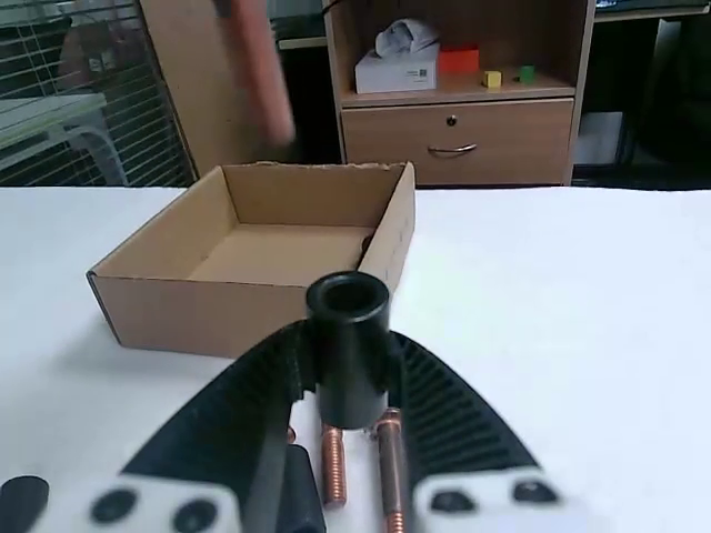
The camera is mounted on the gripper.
the surface at <556, 131> camera depth ... 105.8 centimeters
depth of the black sleeve at pixel <348, 329> ... 11.3 centimeters
the surface at <694, 430> distance to camera ... 21.0 centimeters
foreground pick, the surface at <146, 496> vs the surface at <361, 189> ... the surface at <146, 496>
range the black sleeve at pixel <348, 329> to the surface at <361, 189> ... 27.1 centimeters
depth of the surface at <314, 31> ... 121.5 centimeters
sensor-to-surface at <62, 405> distance ... 25.8 centimeters
the surface at <219, 148> observed depth ... 129.7 centimeters
